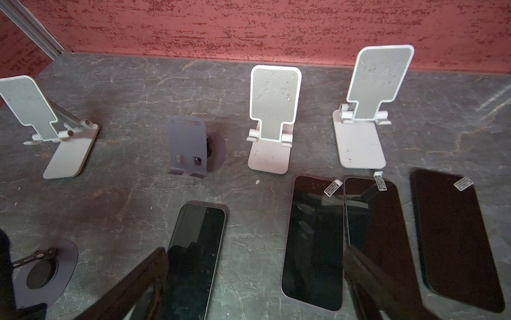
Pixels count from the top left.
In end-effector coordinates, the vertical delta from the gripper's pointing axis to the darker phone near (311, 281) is 13.1 cm down.
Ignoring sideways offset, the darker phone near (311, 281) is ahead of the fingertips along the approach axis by 6.7 cm.
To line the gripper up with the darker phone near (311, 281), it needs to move 6.9 cm right.
